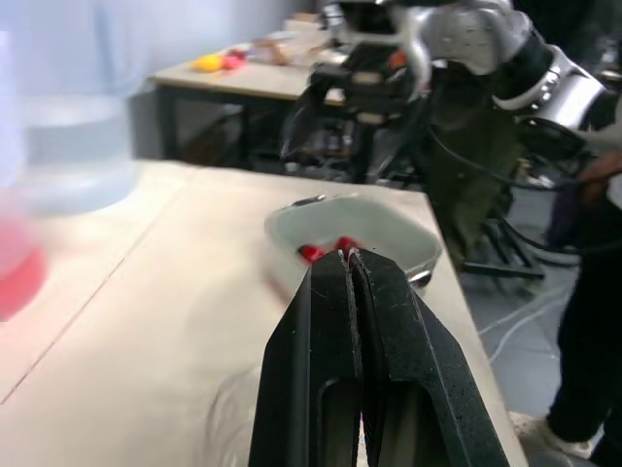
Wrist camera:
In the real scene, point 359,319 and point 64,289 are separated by 16.3in, point to point.
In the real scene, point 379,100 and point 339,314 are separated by 9.7in, point to point.
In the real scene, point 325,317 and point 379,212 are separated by 15.2in, point to point.
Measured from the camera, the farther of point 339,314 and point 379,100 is point 379,100.
